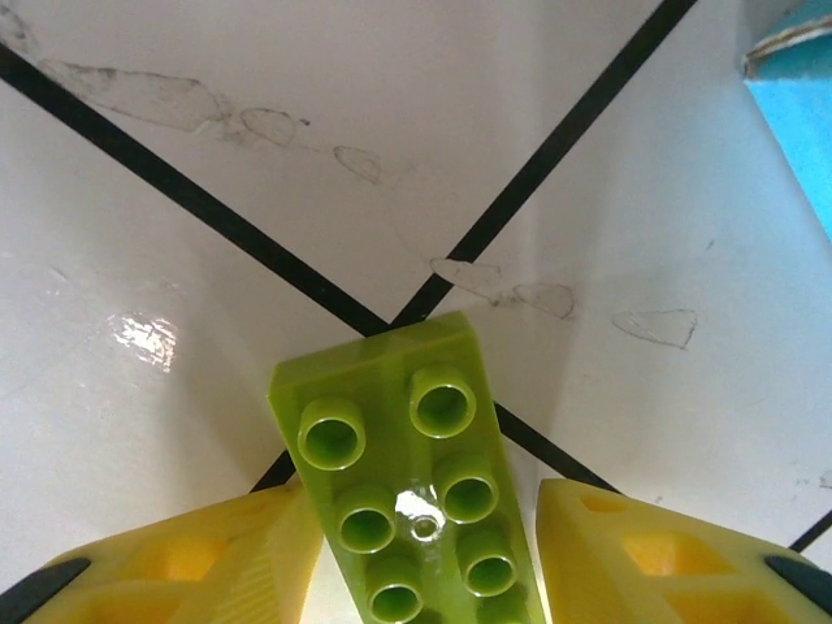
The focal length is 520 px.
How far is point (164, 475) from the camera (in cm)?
8.6
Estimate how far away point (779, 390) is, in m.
0.094
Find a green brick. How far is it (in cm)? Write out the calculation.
Position in the image: (388, 419)
Edges: (320, 516), (508, 466)
Size in the image = √((508 - 320)² + (516 - 466)²) = 195 px
Physical size ≈ 3.2 cm
Distance = focal length · physical size / size in the image = 520 · 3.2 / 195 = 8.5 cm
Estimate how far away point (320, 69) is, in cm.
6.8
